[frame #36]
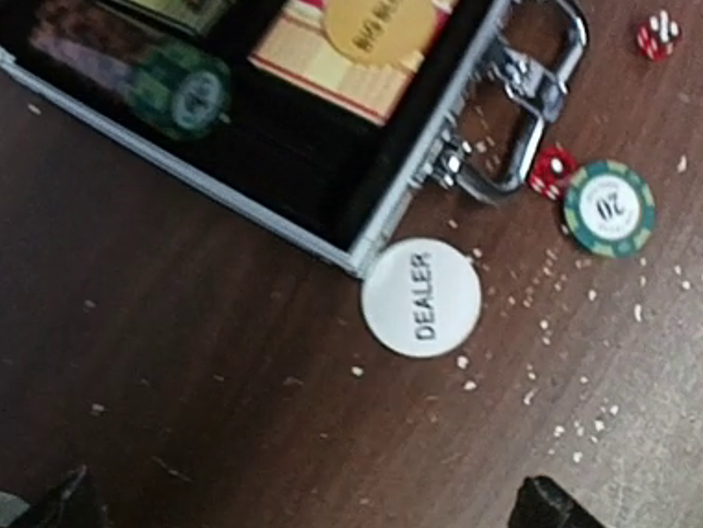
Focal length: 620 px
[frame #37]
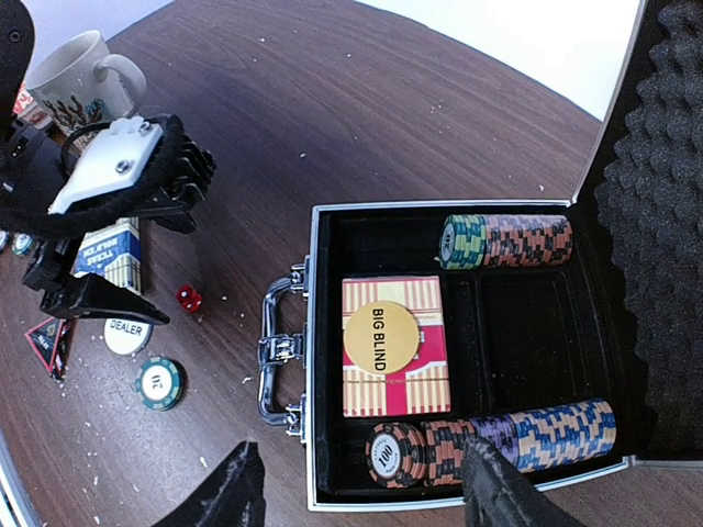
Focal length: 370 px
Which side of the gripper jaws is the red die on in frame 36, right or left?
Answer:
Right
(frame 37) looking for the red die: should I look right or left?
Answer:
Left
